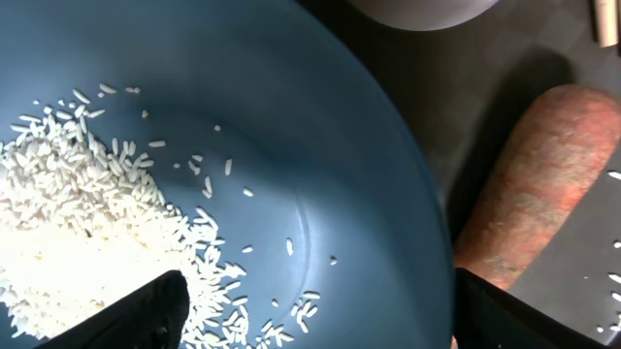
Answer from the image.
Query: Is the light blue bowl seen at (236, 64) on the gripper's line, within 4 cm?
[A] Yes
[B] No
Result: [B] No
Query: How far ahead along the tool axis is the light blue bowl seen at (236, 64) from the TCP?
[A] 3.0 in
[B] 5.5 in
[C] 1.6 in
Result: [C] 1.6 in
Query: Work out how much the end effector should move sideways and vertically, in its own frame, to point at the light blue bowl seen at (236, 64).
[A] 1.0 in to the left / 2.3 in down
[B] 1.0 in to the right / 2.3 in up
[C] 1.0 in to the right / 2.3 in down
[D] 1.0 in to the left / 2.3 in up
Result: [D] 1.0 in to the left / 2.3 in up
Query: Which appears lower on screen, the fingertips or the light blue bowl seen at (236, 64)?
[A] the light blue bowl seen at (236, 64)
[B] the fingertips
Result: [B] the fingertips
